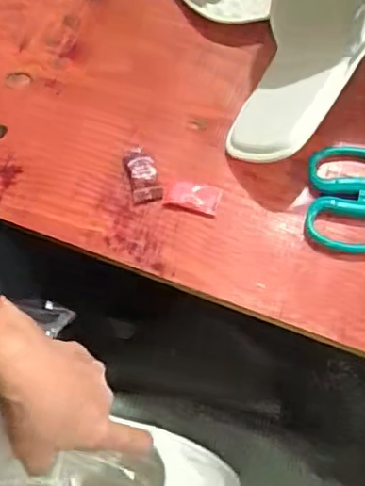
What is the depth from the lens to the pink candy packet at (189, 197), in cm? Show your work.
Opposite edges: (167, 191), (219, 204)
True span across the line of sight ≈ 4.0 cm
Apparent span = √((219 − 167)² + (204 − 191)²) = 54 px
Focal length ≈ 580 px
Depth = focal length × true span / apparent span = 580 × 4.0 / 54 = 43.0 cm
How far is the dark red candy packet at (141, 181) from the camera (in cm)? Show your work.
Opposite edges: (136, 149), (149, 204)
True span across the line of sight ≈ 4.3 cm
Apparent span = √((149 − 136)² + (204 − 149)²) = 57 px
Depth = focal length × true span / apparent span = 580 × 4.3 / 57 = 43.8 cm
